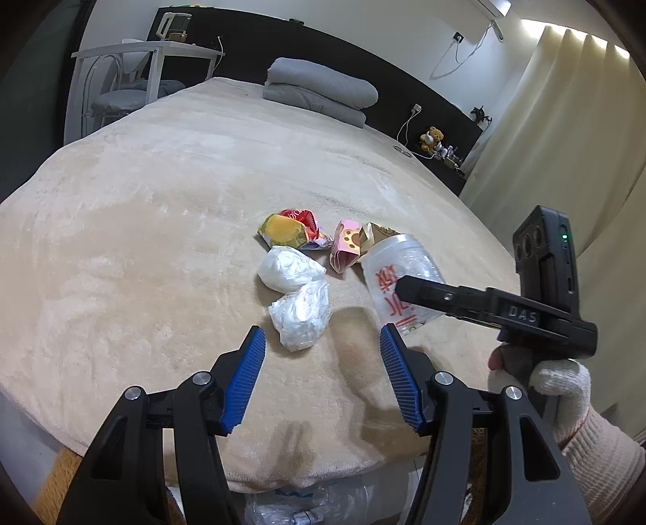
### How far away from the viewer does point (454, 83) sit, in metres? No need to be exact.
1.54m or so.

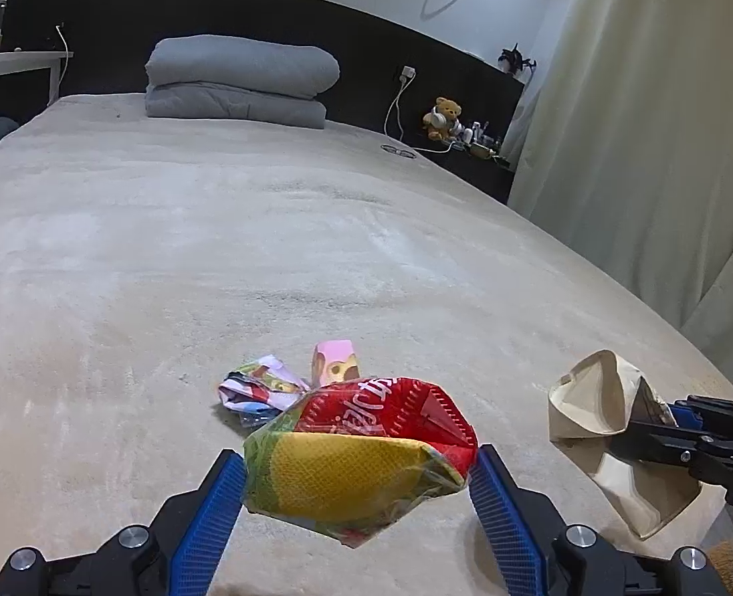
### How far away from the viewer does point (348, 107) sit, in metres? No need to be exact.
1.85m or so.

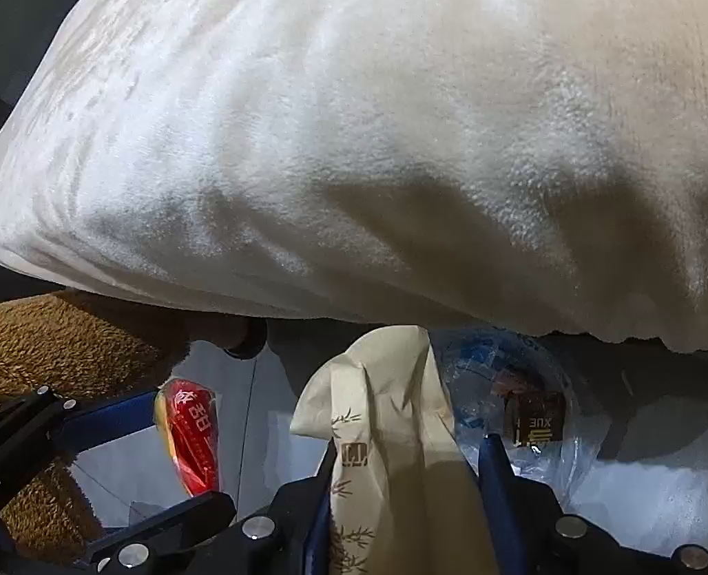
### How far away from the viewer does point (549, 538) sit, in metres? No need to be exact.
0.06m or so.

